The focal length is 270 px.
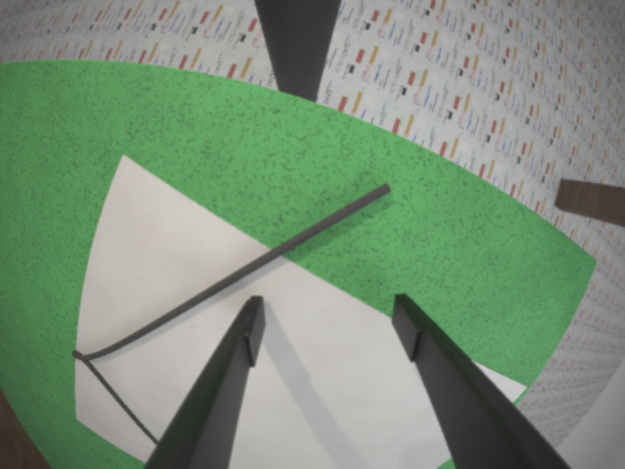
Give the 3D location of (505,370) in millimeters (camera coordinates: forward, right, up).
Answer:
(165, 162, -114)

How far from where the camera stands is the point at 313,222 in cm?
12.9

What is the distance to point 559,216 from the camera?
940 millimetres

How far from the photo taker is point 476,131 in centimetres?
84.0

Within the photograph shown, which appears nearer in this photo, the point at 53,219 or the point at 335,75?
the point at 53,219

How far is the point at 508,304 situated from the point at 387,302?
96 millimetres

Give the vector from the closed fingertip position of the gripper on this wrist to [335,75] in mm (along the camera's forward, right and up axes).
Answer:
(648, 66, 566)

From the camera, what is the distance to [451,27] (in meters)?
0.737

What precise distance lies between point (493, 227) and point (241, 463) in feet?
0.896

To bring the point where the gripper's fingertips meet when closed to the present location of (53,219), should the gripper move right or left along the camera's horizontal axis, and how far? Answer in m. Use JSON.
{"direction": "left", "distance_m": 0.181}

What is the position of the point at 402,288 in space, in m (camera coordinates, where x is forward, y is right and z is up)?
(0.139, 0.049, -0.030)

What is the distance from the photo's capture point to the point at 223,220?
12.6cm

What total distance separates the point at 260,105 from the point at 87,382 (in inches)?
10.12

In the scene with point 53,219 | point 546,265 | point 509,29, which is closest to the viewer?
point 53,219

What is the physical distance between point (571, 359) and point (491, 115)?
1.993m

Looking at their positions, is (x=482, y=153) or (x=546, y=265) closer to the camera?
(x=546, y=265)

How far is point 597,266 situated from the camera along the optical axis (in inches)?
41.01

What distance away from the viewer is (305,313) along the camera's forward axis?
0.453ft

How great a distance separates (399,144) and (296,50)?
0.750 ft

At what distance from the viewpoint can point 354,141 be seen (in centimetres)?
12.1

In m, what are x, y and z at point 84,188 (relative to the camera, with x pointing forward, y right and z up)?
(0.117, -0.134, 0.027)

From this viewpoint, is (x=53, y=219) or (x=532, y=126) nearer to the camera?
(x=53, y=219)

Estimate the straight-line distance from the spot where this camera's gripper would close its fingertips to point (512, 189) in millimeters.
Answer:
1146

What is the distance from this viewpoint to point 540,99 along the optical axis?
80.6 cm

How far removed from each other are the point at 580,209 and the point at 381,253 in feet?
4.250

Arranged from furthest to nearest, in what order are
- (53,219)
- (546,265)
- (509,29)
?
(509,29), (546,265), (53,219)
